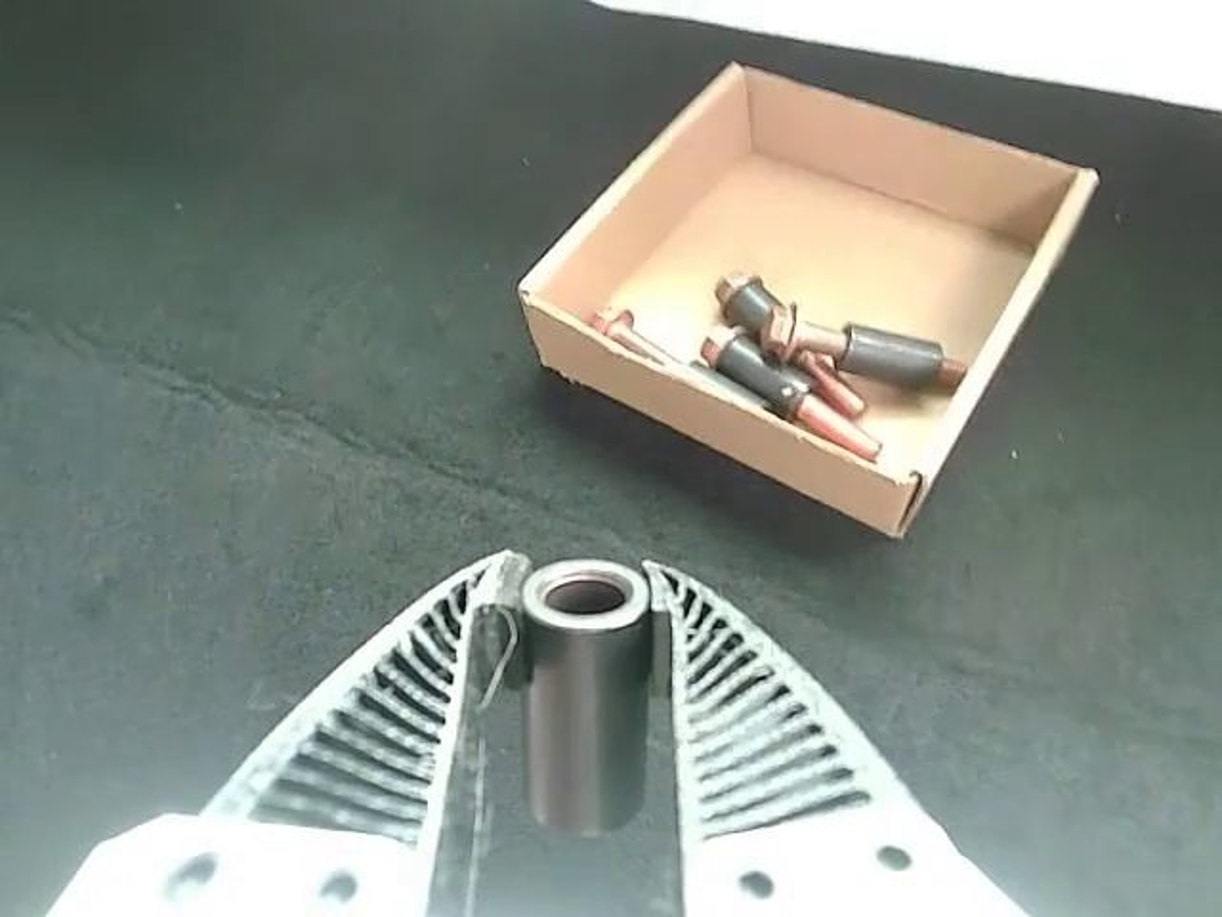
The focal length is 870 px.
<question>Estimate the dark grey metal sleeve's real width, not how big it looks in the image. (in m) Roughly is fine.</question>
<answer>0.02 meters</answer>
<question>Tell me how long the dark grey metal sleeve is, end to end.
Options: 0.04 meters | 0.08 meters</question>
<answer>0.04 meters</answer>
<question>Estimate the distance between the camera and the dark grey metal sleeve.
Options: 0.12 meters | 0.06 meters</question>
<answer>0.12 meters</answer>
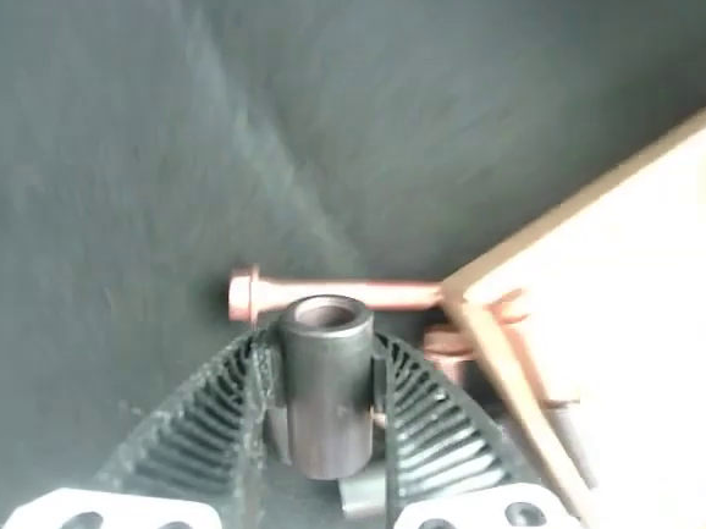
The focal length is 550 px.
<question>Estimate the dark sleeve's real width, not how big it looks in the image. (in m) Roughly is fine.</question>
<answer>0.02 meters</answer>
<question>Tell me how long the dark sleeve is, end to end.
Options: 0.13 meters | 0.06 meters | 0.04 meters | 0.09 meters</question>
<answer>0.04 meters</answer>
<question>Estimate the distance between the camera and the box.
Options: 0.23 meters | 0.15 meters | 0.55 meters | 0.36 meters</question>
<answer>0.23 meters</answer>
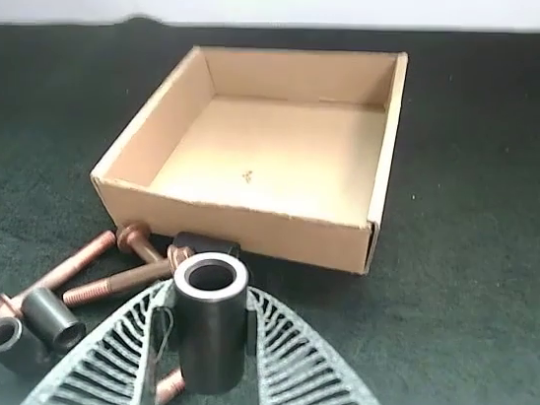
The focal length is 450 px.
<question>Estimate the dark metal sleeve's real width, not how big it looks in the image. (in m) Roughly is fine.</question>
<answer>0.02 meters</answer>
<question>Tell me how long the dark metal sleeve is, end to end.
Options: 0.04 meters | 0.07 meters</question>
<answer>0.04 meters</answer>
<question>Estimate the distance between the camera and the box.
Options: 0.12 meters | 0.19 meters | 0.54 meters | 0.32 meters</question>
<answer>0.32 meters</answer>
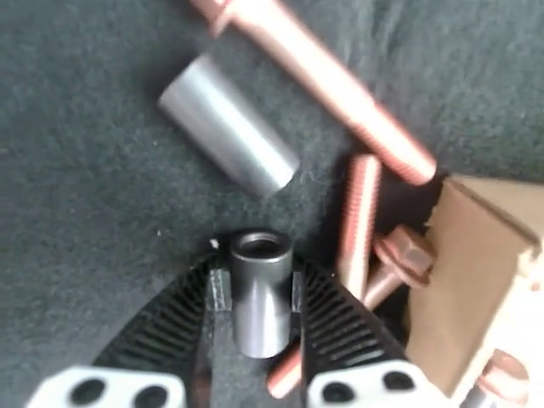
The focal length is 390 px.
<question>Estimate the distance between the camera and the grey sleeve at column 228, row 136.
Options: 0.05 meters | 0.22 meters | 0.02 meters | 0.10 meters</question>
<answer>0.10 meters</answer>
